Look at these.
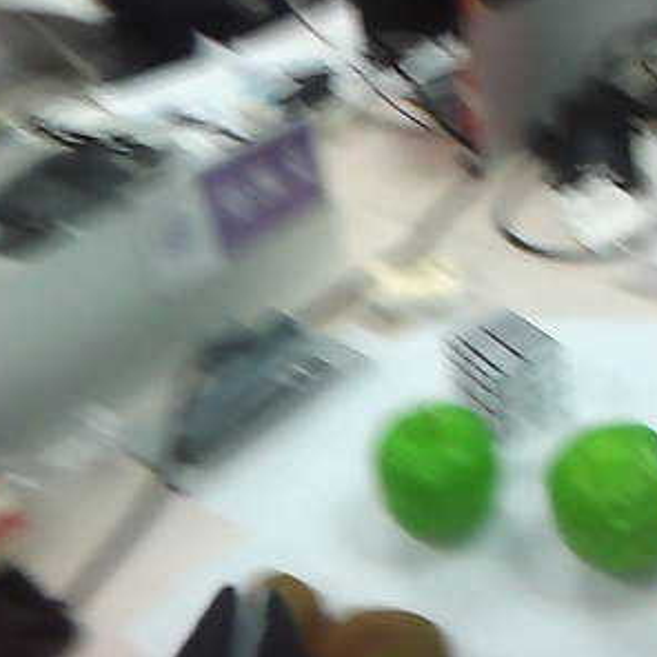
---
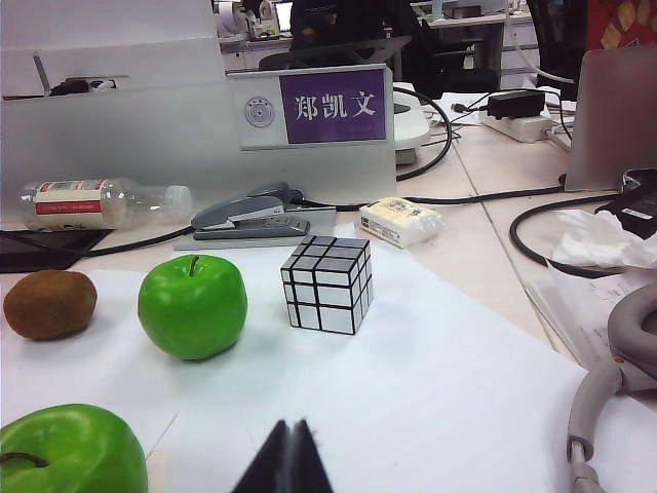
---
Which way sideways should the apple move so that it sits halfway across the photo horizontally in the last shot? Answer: right
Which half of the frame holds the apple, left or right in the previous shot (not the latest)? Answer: right
